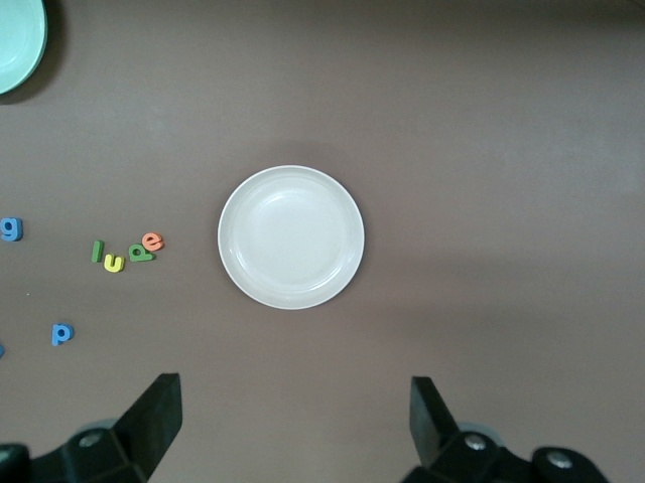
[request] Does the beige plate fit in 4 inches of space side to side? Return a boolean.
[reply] false
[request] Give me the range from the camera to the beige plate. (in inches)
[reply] around 21.7 inches
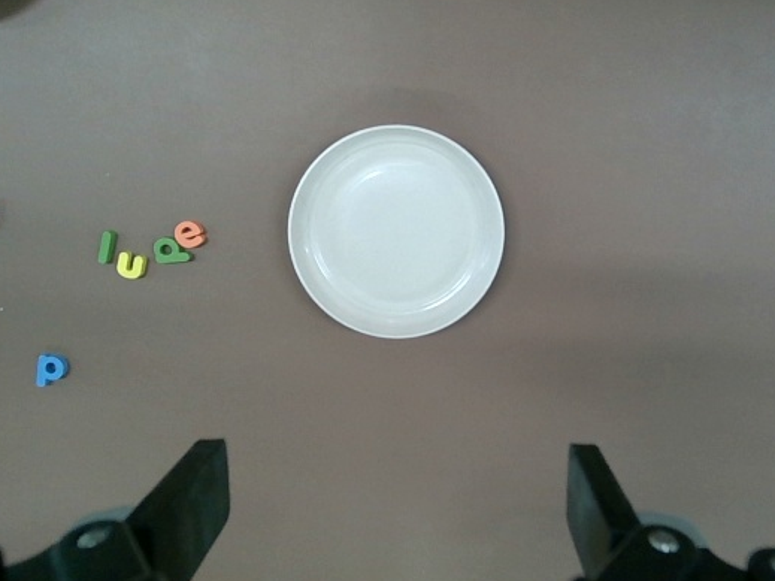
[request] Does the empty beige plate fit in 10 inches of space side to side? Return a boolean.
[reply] true
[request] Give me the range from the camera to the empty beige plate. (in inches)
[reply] around 21.8 inches
